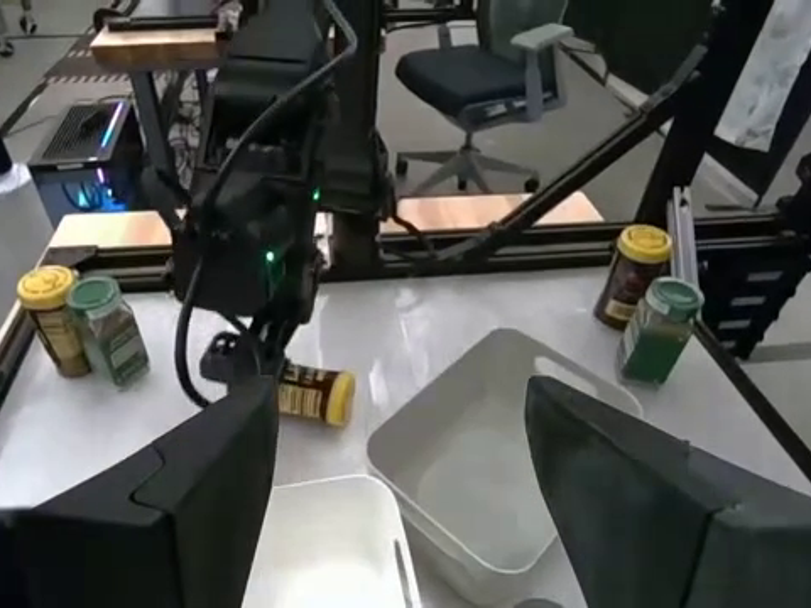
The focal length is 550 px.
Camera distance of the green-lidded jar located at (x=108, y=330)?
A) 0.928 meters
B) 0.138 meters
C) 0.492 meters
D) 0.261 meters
C)
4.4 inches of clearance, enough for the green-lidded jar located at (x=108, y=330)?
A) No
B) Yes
B)
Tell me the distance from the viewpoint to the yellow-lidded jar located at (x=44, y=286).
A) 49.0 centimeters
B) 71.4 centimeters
A)
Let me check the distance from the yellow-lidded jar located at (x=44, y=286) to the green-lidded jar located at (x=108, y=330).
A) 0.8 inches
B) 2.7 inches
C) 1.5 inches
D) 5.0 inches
B)
